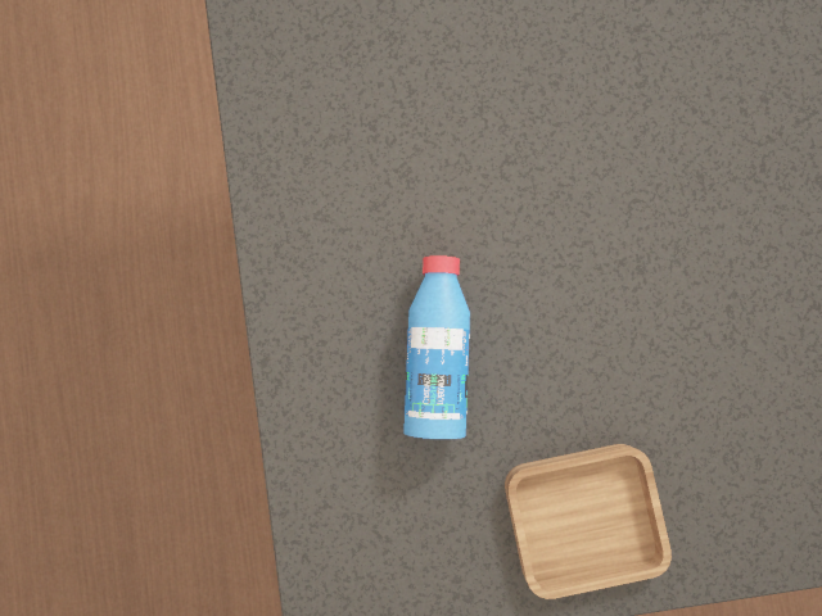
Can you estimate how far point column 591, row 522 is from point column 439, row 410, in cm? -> 16.8
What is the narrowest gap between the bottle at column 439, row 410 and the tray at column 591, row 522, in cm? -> 5.2
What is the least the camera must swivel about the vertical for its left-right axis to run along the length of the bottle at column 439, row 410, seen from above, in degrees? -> 88
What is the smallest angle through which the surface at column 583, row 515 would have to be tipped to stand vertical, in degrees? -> 90
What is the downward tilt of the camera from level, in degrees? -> 86
